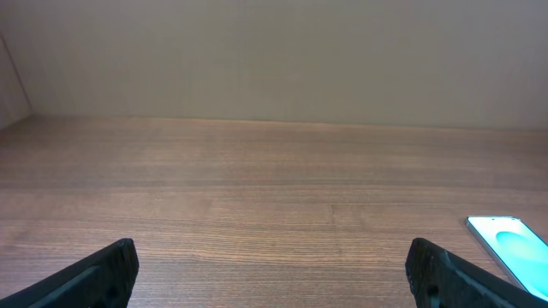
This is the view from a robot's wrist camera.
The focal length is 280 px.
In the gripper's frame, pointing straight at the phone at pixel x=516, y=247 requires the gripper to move down.
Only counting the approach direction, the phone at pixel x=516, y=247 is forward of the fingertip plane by 6.5 inches.
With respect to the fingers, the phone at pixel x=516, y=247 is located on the right.
